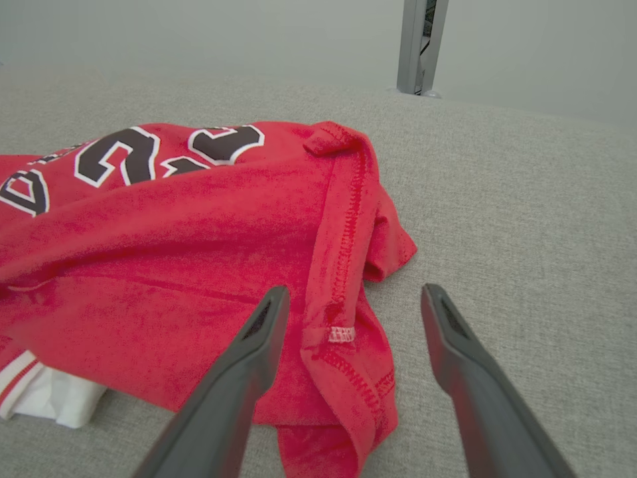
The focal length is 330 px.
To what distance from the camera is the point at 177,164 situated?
0.172 meters

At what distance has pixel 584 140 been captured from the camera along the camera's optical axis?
272 millimetres

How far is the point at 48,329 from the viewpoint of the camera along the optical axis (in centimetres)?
14.2

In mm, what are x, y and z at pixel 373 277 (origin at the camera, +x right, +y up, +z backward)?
(27, -19, -159)

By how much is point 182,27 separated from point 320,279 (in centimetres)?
70.9

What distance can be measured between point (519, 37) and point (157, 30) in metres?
0.647

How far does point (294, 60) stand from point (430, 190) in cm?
52.0

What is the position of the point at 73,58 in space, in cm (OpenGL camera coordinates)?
(-53.7, 39.7, -78.0)

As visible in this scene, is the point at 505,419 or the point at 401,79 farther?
the point at 401,79

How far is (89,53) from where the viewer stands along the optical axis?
0.758 m

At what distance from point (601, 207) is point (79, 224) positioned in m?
0.305

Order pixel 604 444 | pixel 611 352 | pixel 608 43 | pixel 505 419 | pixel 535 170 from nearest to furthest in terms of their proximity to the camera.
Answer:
pixel 505 419, pixel 604 444, pixel 611 352, pixel 535 170, pixel 608 43

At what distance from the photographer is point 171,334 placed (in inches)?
5.38

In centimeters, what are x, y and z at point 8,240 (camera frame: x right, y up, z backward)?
(-14.3, -0.1, -16.0)

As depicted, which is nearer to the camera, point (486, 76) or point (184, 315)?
point (184, 315)

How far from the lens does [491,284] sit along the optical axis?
0.559 feet

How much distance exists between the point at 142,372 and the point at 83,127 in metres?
0.277

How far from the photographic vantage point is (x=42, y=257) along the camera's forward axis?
0.488 ft

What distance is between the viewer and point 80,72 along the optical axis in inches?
16.96

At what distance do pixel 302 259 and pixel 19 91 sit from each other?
45.2 cm

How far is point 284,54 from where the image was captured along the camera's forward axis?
0.631 meters

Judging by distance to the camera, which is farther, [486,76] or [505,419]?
[486,76]

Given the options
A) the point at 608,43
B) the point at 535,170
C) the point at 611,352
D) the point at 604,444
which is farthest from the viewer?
the point at 608,43
